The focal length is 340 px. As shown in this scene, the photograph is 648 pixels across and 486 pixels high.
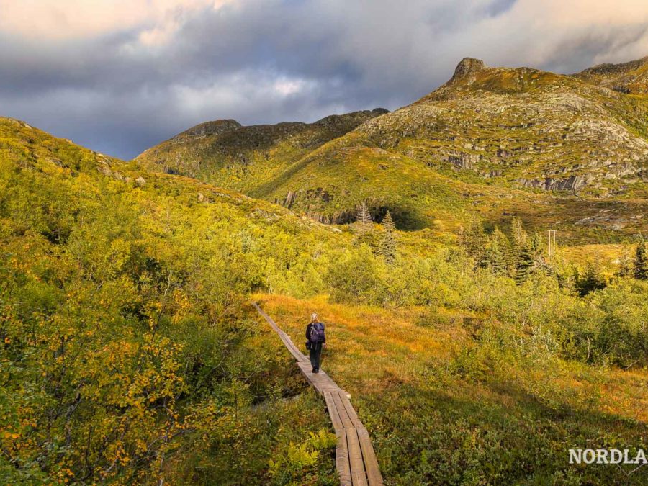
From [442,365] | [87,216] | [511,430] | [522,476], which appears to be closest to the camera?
[522,476]

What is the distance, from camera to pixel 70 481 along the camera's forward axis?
10.5 m

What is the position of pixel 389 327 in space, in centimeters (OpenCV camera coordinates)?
(525, 686, 2782)

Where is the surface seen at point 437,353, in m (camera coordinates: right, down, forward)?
(6.30, 6.20, 19.36)

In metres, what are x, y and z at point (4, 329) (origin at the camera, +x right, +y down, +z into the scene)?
(-11.05, 3.00, 11.62)

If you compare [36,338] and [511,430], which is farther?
[36,338]

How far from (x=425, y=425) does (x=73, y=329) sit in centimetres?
1153

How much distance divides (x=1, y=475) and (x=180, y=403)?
13.6 m

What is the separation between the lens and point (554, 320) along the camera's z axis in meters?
25.7

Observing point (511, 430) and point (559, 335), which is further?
point (559, 335)

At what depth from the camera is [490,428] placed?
372 inches

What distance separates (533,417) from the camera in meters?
10.1

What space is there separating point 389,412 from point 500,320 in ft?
85.4

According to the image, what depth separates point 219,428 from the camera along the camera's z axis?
1160cm

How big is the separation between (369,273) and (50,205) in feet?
137

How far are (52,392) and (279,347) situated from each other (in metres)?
11.6

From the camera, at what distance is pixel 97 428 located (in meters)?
10.4

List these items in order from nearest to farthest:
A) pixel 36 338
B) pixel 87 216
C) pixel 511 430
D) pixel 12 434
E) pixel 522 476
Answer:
pixel 12 434 → pixel 522 476 → pixel 511 430 → pixel 36 338 → pixel 87 216

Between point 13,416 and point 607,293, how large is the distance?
52086 millimetres

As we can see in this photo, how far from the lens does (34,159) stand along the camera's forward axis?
65.0m

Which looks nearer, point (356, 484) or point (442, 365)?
point (356, 484)

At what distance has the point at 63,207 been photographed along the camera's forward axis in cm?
4353

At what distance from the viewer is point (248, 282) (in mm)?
45324
